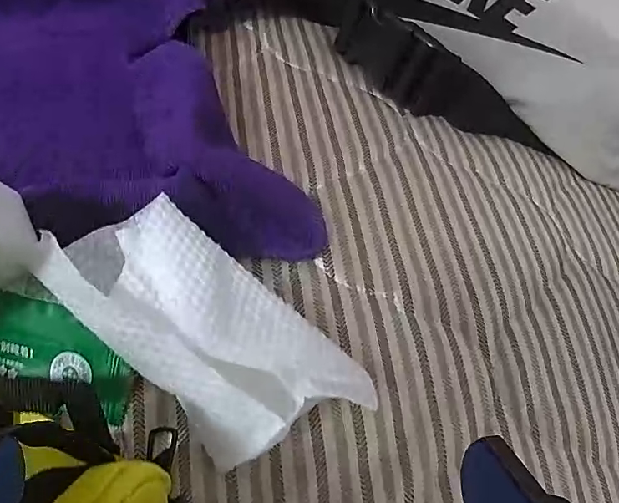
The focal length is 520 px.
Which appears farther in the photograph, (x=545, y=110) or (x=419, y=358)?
(x=545, y=110)

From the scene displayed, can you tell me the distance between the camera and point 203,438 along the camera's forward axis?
0.510 feet

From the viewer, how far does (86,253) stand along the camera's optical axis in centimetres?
15.2

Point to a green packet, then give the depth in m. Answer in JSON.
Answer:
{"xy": [33, 348], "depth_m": 0.166}

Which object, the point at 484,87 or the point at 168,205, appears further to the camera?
the point at 484,87

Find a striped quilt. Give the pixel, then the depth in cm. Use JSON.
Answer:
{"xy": [484, 307], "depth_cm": 22.5}

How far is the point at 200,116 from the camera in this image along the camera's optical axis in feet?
0.685

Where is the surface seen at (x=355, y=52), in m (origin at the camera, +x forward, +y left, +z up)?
(0.301, -0.031, 0.123)

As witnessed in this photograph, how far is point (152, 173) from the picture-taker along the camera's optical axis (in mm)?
194

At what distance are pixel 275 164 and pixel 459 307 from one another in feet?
0.363

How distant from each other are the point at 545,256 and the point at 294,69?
178mm

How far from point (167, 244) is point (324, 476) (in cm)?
9.8

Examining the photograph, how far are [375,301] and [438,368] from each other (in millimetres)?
39

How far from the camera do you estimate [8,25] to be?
0.277 m

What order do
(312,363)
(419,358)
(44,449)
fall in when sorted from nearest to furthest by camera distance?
(44,449) < (312,363) < (419,358)

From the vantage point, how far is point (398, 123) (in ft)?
0.939

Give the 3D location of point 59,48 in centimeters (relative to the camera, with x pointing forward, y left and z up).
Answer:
(27.0, 14.8, 12.8)

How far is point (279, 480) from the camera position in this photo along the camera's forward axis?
16.7 centimetres

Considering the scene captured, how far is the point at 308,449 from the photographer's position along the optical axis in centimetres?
17.5
